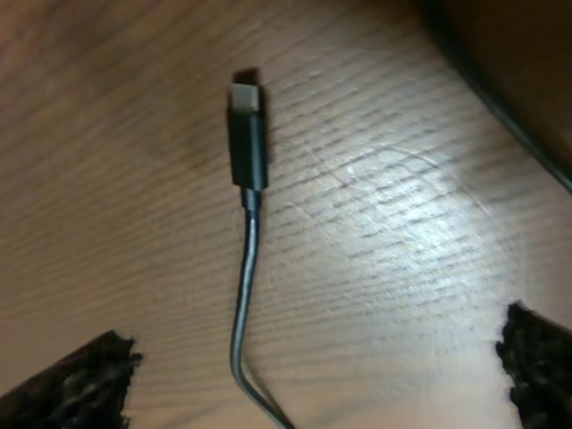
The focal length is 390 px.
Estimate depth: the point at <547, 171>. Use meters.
0.102 meters
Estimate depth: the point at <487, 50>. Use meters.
0.091 meters
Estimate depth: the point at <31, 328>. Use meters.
0.204 meters
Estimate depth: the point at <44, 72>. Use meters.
0.118 meters
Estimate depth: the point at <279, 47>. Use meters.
0.100 meters
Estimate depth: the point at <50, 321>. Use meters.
0.196 meters
